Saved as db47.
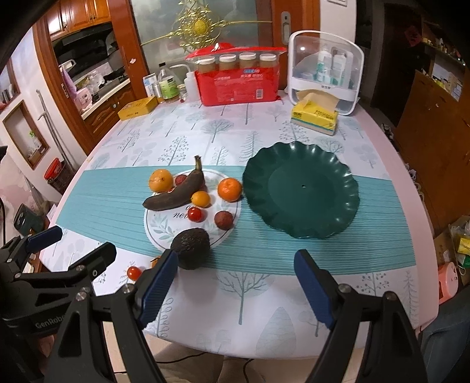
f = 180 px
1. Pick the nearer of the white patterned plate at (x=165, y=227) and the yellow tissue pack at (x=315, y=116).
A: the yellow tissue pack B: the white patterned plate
B: the white patterned plate
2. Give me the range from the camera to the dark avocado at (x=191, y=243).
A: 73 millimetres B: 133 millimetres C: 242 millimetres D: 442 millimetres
C: 242 millimetres
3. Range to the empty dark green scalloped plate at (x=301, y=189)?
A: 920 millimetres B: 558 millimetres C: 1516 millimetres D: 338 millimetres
D: 338 millimetres
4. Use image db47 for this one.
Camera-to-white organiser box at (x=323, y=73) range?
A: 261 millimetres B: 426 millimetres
B: 426 millimetres
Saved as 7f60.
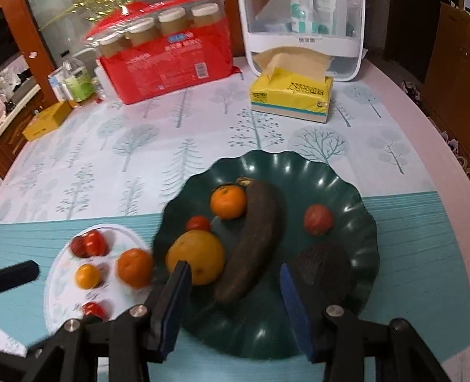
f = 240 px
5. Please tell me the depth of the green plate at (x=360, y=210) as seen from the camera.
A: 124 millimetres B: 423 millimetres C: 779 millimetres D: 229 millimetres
D: 229 millimetres
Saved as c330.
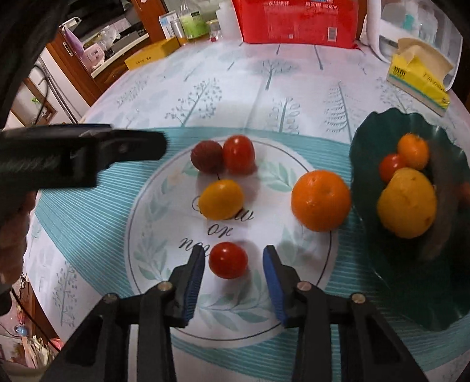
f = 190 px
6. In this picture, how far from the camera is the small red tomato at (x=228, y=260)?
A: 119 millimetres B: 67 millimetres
A: 119 millimetres
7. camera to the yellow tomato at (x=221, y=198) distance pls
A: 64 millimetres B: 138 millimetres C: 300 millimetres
B: 138 millimetres
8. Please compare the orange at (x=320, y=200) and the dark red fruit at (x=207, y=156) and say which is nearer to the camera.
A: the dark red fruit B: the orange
B: the orange
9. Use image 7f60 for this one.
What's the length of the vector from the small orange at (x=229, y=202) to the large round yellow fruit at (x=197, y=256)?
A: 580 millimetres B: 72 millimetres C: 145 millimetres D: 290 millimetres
B: 72 millimetres
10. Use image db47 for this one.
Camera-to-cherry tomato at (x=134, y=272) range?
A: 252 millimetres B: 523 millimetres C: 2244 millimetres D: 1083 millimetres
A: 252 millimetres
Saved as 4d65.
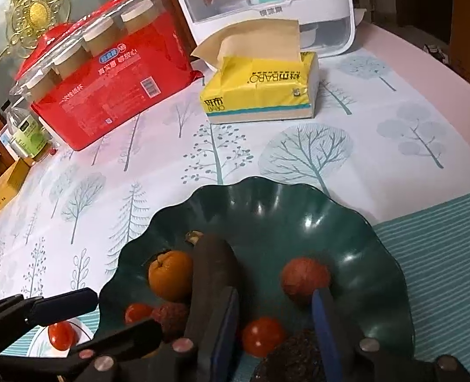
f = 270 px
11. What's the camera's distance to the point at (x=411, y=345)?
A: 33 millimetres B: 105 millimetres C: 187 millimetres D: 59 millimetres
B: 105 millimetres
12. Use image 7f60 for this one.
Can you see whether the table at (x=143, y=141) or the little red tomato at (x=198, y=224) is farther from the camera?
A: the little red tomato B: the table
B: the table
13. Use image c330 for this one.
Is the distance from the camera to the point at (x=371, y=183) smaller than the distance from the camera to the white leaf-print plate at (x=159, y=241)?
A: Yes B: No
A: Yes
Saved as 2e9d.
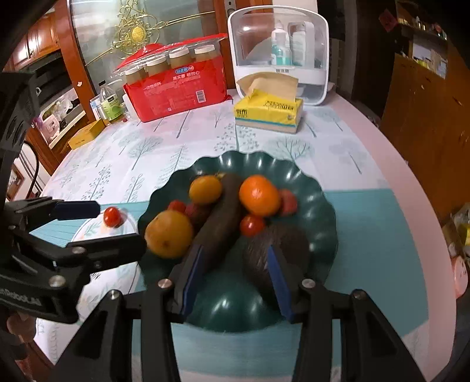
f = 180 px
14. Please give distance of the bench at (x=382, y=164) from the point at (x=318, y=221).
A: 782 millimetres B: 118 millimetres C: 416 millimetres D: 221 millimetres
D: 221 millimetres
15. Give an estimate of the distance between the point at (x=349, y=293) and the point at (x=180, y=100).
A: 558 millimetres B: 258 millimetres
A: 558 millimetres
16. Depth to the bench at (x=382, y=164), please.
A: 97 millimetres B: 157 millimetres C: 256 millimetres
C: 256 millimetres
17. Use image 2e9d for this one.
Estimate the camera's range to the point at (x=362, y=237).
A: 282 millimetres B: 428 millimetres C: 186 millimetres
C: 186 millimetres
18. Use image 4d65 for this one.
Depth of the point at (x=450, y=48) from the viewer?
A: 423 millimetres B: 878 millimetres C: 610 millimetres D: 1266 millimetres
D: 1266 millimetres
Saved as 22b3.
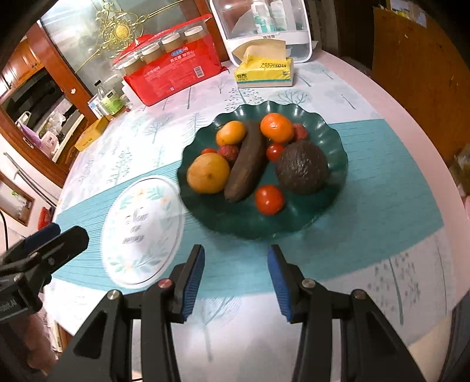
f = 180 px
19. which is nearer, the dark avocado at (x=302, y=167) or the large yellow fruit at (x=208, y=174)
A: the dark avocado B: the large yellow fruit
A: the dark avocado
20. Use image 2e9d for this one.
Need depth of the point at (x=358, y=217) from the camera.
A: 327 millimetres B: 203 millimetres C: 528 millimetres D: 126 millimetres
B: 203 millimetres
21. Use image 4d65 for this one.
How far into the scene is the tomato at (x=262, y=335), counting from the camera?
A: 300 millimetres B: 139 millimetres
B: 139 millimetres
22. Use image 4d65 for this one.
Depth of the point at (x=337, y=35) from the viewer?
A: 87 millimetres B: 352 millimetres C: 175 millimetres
B: 352 millimetres
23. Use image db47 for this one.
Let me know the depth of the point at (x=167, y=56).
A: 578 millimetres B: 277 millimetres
A: 578 millimetres
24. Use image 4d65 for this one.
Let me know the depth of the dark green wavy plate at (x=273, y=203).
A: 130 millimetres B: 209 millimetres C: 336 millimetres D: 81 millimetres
B: 209 millimetres
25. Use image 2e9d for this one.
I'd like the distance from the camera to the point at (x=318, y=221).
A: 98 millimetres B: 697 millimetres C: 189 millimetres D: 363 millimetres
C: 189 millimetres
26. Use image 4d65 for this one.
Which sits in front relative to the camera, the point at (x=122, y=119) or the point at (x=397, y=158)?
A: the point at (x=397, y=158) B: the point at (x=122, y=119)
A: the point at (x=397, y=158)
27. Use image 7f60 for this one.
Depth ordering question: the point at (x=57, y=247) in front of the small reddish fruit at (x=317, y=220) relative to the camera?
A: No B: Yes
A: No
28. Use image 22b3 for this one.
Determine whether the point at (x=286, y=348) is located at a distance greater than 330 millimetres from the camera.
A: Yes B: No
B: No
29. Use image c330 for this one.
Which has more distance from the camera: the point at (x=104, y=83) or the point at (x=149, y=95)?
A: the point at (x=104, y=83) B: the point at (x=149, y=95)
A: the point at (x=104, y=83)
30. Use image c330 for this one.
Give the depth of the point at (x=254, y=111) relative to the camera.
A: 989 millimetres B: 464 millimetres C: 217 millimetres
C: 217 millimetres
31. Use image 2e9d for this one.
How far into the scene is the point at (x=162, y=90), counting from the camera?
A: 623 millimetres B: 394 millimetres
B: 394 millimetres
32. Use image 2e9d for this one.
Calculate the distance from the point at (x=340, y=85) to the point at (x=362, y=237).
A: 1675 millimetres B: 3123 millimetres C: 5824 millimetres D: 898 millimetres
B: 3123 millimetres
